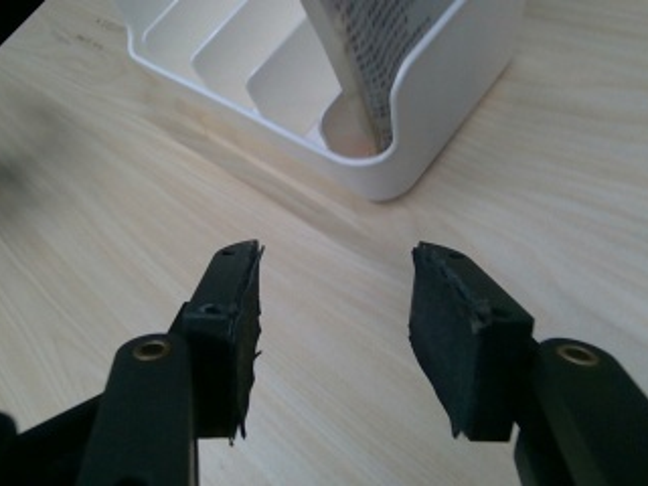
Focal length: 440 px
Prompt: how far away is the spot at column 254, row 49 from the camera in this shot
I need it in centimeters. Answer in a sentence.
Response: The estimated depth of the spot at column 254, row 49 from the camera is 27.5 cm.

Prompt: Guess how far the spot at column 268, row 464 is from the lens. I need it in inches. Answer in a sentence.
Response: Seen from the camera, the spot at column 268, row 464 lies at a depth of 8.1 in.

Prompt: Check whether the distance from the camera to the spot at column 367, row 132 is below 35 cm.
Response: yep

